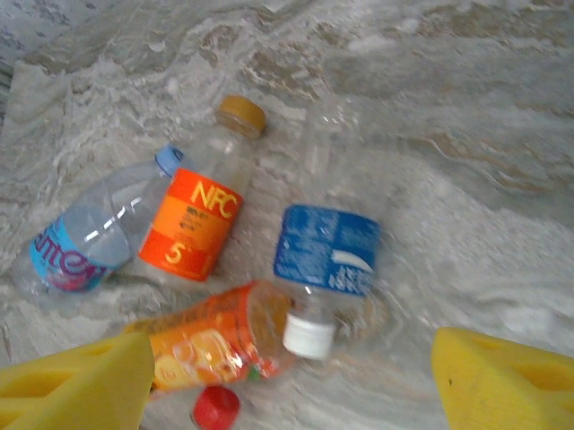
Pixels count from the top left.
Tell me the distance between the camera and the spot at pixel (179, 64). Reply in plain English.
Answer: From where the picture was taken, the spot at pixel (179, 64) is about 38.5 centimetres away.
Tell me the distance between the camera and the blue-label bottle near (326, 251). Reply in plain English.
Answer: From where the picture was taken, the blue-label bottle near (326, 251) is about 19.7 centimetres away.
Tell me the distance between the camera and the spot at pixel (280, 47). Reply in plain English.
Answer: From where the picture was taken, the spot at pixel (280, 47) is about 32.5 centimetres away.
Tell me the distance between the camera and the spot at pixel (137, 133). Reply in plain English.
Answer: From where the picture was taken, the spot at pixel (137, 133) is about 39.3 centimetres away.
